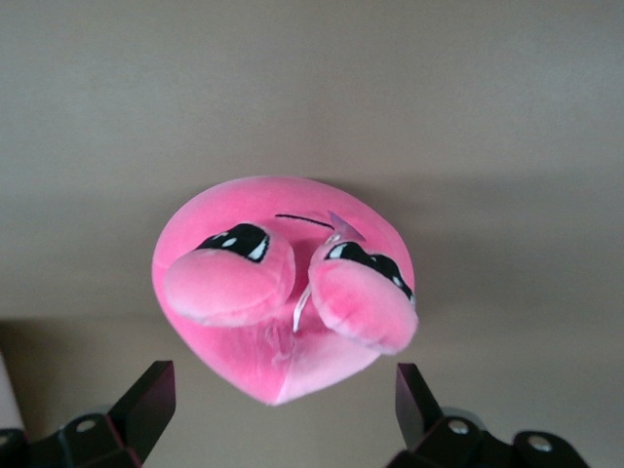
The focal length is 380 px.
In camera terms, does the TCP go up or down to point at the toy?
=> Up.
